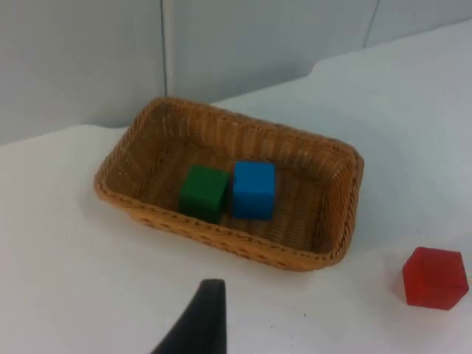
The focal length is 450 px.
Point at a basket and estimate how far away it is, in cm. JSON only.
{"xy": [335, 214], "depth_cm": 54.0}
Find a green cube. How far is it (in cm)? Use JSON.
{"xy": [204, 192], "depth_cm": 51.8}
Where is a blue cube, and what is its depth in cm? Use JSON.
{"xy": [253, 189], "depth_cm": 52.6}
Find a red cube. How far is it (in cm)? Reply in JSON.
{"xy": [434, 277], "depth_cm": 48.7}
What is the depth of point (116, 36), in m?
0.58
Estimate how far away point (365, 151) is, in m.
0.68
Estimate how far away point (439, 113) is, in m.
0.76
